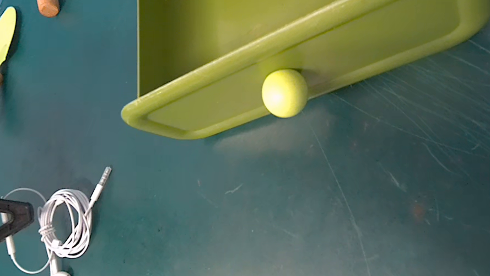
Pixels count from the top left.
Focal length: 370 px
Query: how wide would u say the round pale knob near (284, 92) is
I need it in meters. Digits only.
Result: 0.023
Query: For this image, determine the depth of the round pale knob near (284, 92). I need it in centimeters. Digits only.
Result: 18.4
